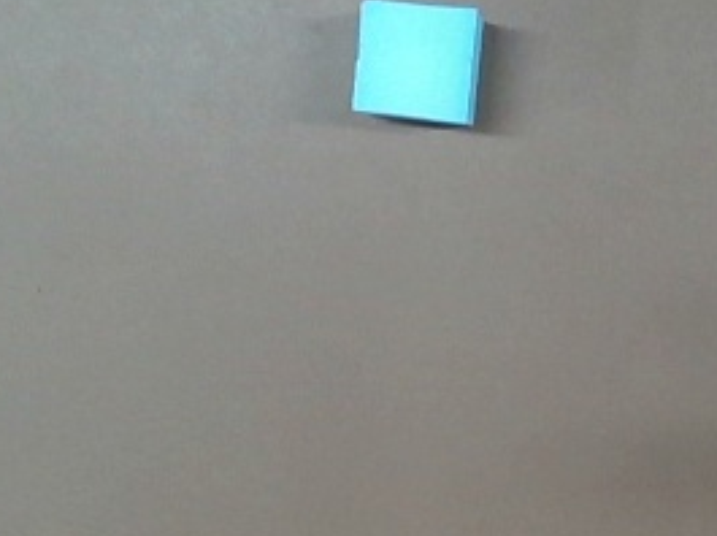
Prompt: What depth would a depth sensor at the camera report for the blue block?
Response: Looks like 54.6 cm.

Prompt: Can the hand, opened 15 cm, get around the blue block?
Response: yes

